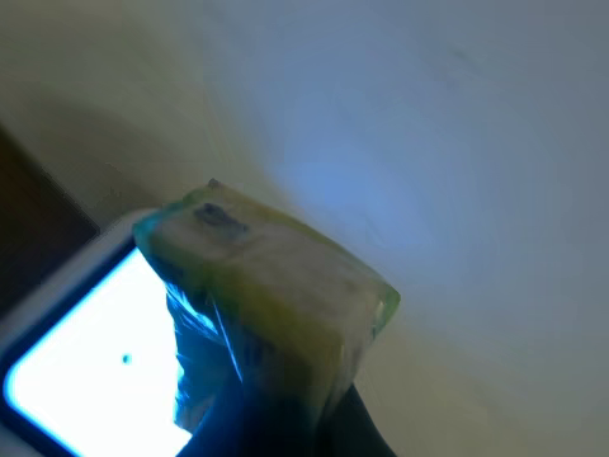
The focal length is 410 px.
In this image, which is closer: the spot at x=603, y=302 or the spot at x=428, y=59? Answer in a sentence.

The spot at x=428, y=59 is in front.

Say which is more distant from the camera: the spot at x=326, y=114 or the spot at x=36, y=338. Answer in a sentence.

The more distant is the spot at x=326, y=114.

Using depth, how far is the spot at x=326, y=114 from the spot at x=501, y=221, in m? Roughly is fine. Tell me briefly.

About 0.08 m apart.

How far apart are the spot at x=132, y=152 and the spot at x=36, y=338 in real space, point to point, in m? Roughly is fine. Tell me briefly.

About 0.11 m.

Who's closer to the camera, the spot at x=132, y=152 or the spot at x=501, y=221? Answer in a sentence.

The spot at x=501, y=221 is the nearer one.

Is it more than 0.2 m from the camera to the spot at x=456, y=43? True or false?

False.

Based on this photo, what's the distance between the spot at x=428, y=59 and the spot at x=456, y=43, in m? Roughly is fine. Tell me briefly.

0.01 m or so.

